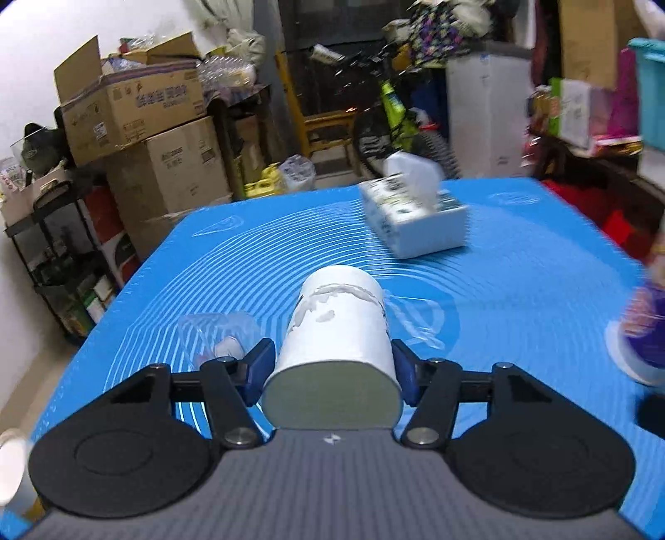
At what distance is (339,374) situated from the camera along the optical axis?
9.7 centimetres

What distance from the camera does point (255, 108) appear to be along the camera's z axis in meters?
1.510

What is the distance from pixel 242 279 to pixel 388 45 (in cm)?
137.7

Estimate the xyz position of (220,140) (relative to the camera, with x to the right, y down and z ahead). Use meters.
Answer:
(-0.464, -0.538, 1.140)

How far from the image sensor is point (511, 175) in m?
1.239

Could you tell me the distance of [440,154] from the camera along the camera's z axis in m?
0.671

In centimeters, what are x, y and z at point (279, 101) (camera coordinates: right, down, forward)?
(-38.5, -121.5, 196.8)

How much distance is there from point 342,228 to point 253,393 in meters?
0.329

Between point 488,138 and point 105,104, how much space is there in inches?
58.01

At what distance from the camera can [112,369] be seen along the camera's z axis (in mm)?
239

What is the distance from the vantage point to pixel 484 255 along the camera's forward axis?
31.6 cm

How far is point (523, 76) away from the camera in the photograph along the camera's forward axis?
37.64 inches

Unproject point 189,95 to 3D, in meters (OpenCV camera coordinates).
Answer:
(-0.508, -0.621, 0.888)

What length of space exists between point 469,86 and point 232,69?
1.143 meters

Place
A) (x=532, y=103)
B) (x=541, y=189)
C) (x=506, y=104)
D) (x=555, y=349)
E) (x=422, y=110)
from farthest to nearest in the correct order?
(x=422, y=110) → (x=506, y=104) → (x=532, y=103) → (x=541, y=189) → (x=555, y=349)

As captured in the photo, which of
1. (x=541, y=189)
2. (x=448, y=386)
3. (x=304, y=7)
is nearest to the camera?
(x=448, y=386)

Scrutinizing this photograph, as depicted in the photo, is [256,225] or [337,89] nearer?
[256,225]

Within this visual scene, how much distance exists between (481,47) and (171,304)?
1461 millimetres

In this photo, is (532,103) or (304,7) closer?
(532,103)

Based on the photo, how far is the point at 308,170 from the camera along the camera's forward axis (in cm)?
171.4

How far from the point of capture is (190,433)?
0.180ft

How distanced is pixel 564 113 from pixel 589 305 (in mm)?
894

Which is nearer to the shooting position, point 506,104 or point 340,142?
point 506,104
